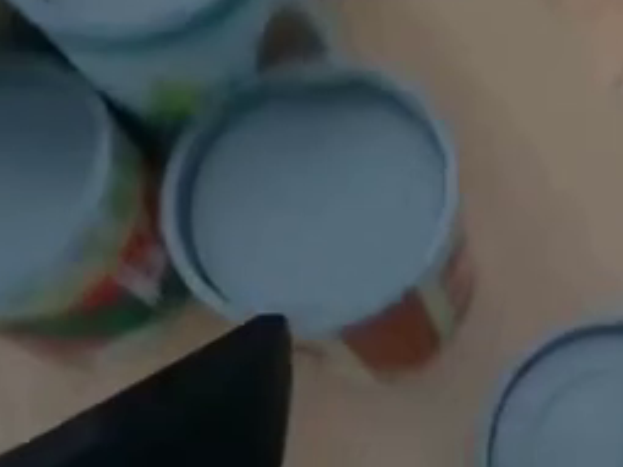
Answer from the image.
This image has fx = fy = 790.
What's the camera's distance to point <299, 89> in mm? Tell me briefly. Answer: Maybe 182 millimeters.
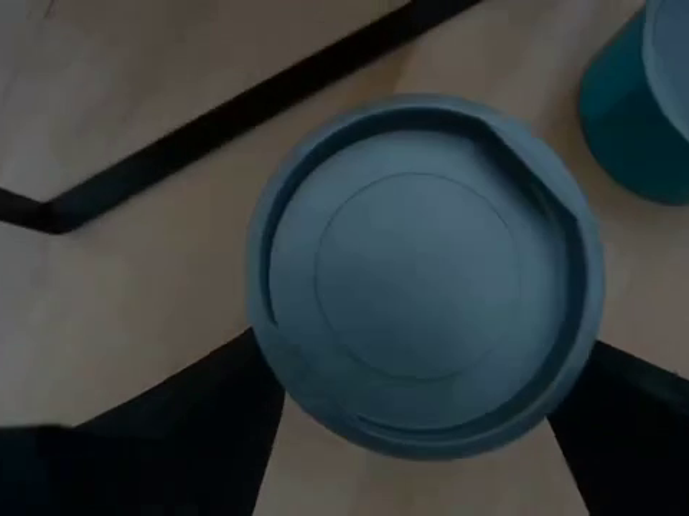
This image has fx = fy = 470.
What's the camera's distance to point <280, 456> in mm? Tell me briefly. Answer: Maybe 135 millimeters.
